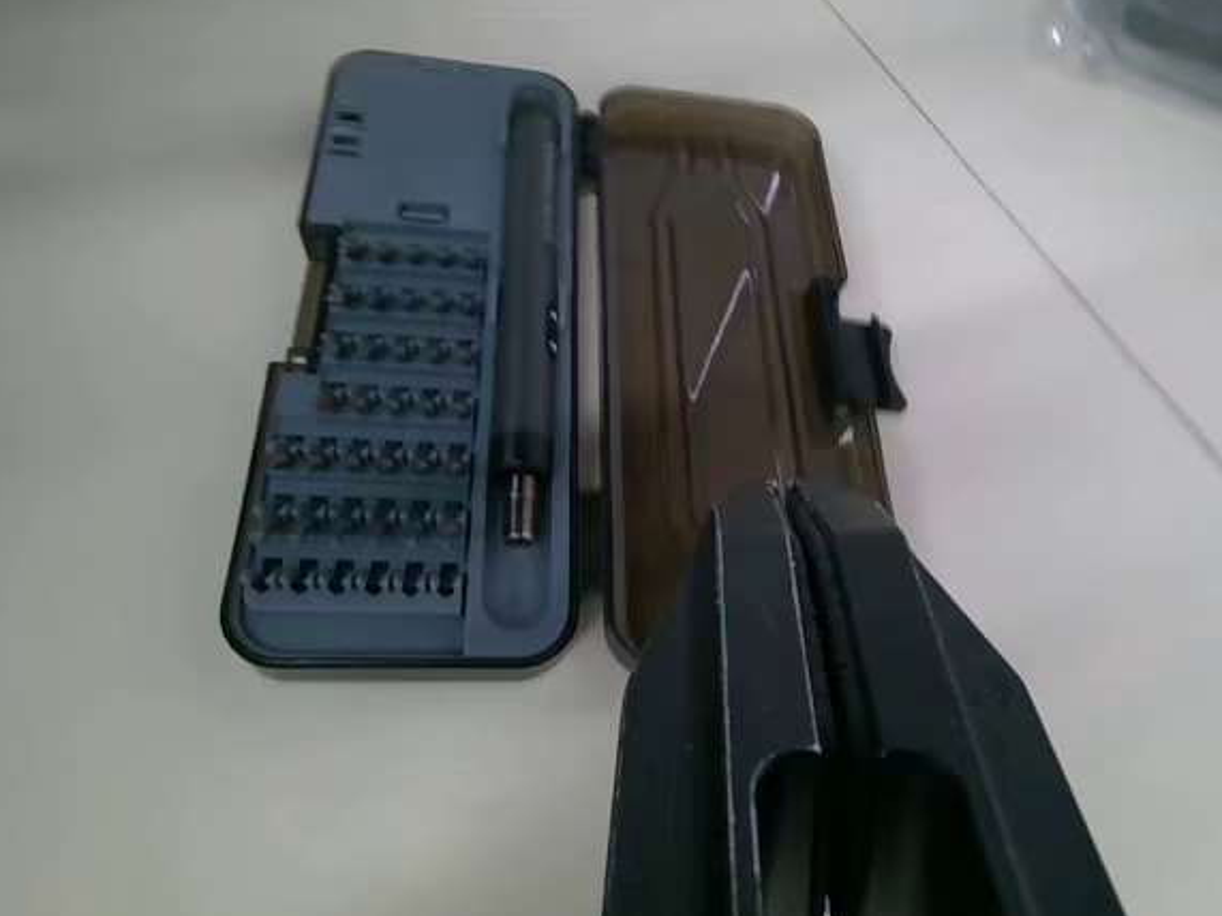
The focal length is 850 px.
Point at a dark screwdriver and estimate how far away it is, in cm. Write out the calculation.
Pixel: (521, 439)
Opposite edges: (499, 320), (551, 321)
Size in pixels = √((551 - 499)² + (321 - 320)²) = 52 px
Real size ≈ 1.4 cm
Depth = focal length × real size / size in pixels = 850 × 1.4 / 52 = 22.9 cm
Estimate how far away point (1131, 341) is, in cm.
32.5
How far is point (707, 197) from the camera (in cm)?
30.0
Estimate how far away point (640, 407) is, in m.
0.247
